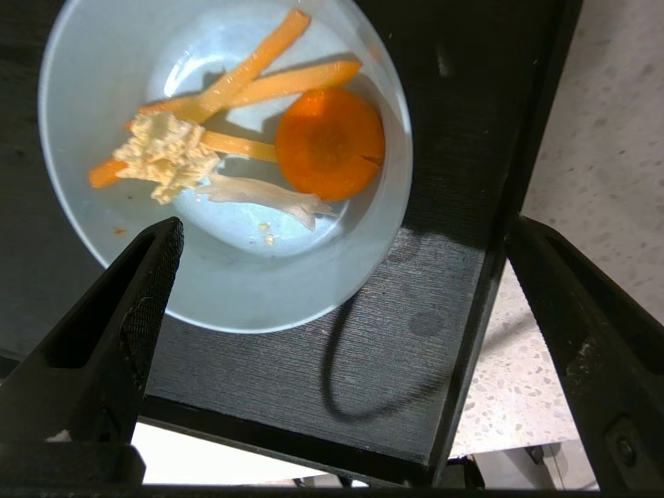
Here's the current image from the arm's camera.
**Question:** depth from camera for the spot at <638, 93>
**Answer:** 14.6 centimeters

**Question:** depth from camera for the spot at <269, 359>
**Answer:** 20.5 centimeters

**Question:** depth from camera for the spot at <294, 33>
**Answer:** 14.8 centimeters

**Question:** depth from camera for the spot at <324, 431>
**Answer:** 21.5 centimeters

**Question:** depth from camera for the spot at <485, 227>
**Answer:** 16.6 centimeters

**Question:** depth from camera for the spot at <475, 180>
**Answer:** 16.0 centimeters

